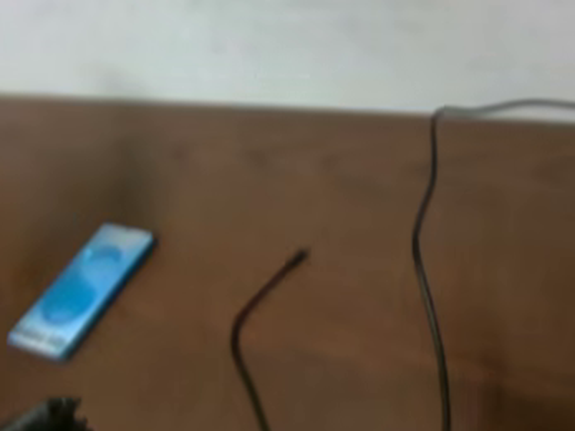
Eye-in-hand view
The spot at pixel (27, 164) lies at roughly 0.760 m from the camera.
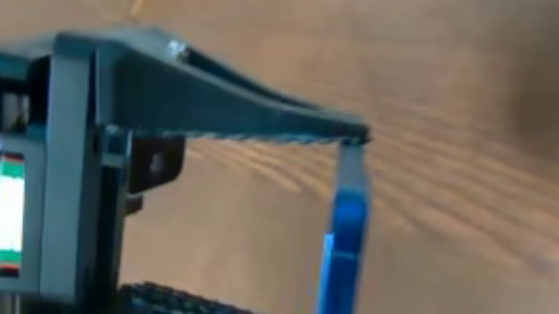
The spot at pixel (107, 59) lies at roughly 0.156 m from the camera.
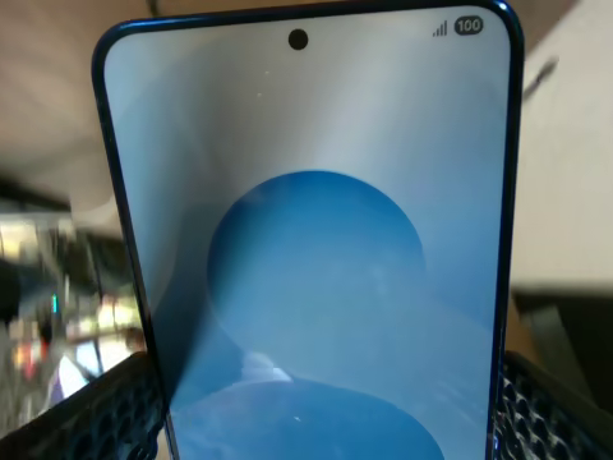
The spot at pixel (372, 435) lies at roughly 0.091 m from the camera.
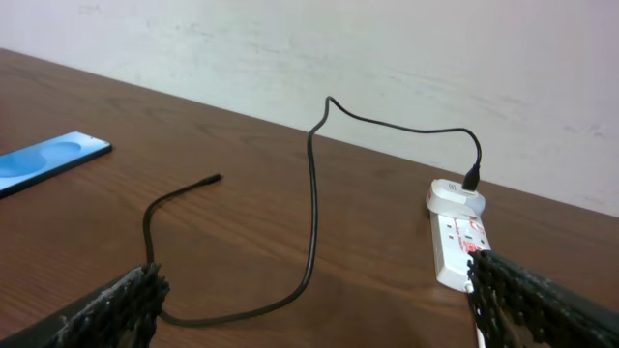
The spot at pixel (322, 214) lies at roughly 0.414 m from the camera.
